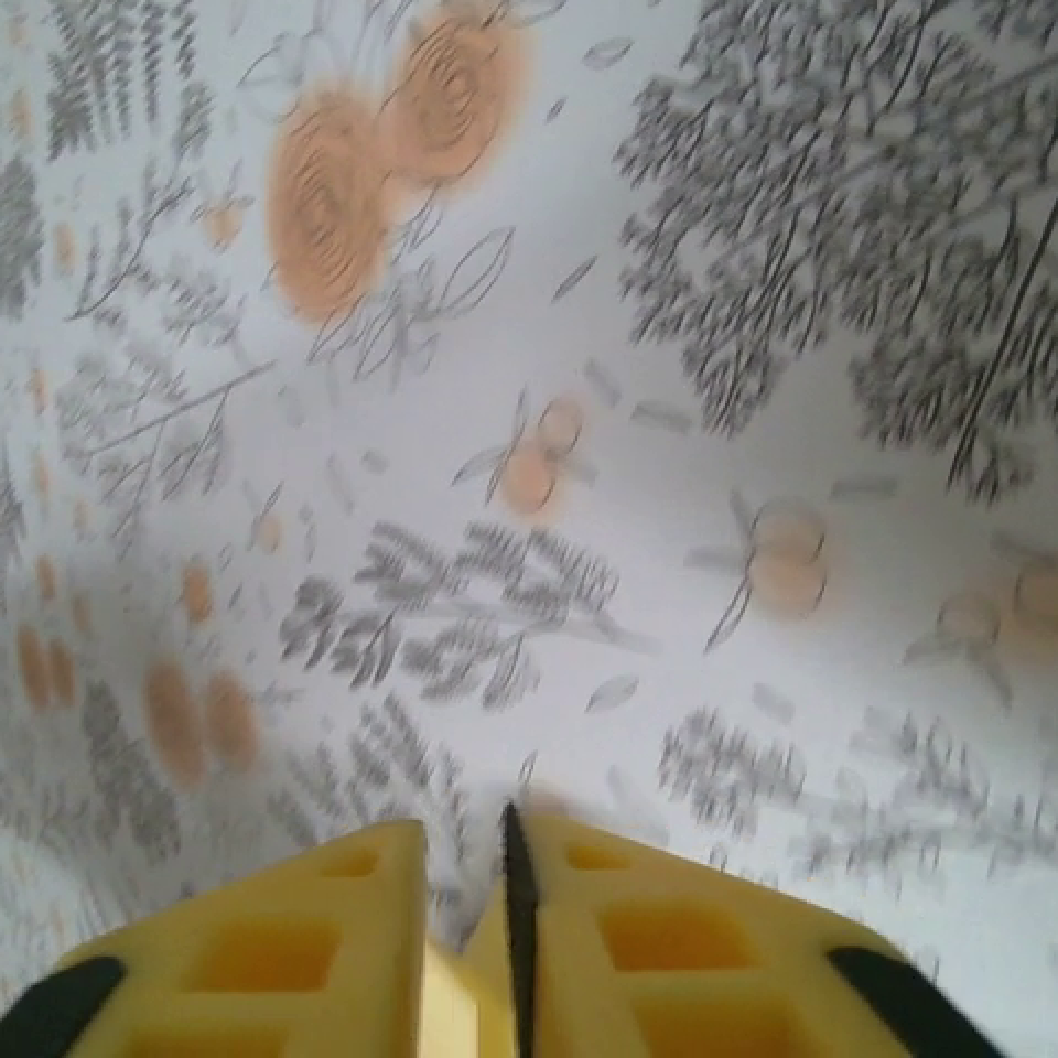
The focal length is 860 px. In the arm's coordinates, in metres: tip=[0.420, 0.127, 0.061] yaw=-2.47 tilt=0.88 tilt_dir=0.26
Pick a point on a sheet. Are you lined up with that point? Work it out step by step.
Sheet: pixel (426, 408)
Where the gripper would land, going straight down: (720, 736)
Gap right in the picture ≈ -0.063 m
Gap up in the picture ≈ 0.049 m
Picture right, in the arm's axes = (cos(yaw), sin(yaw)) = (cos(-2.47), sin(-2.47)) = (-0.783, -0.622)
Picture up, in the arm's axes = (-sin(yaw), cos(yaw)) = (0.622, -0.783)
Move = gap right · picture right + gap up · picture up = -0.063 · (-0.783, -0.622) + 0.049 · (0.622, -0.783) = (0.080, 0.001) m
Goal = tip + move = (0.420, 0.127) + (0.080, 0.001) = (0.500, 0.128) m
Distance to move = √(0.080² + 0.001²) = 0.080 m
Lined up (within 0.02 m)? 0.080 ≥ 0.02, so no
